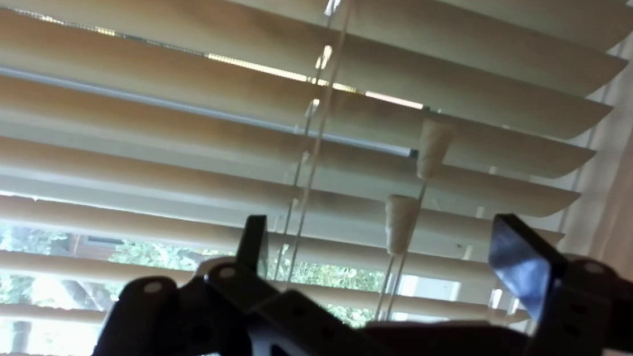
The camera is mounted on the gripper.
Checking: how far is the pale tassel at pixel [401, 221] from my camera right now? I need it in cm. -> 18.8 centimetres
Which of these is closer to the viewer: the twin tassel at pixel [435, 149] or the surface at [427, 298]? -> The twin tassel at pixel [435, 149]
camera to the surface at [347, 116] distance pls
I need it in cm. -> 16.5 centimetres
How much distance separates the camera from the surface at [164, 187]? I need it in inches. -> 6.3 inches
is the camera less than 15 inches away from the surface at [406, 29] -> Yes
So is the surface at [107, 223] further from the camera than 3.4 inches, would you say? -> Yes
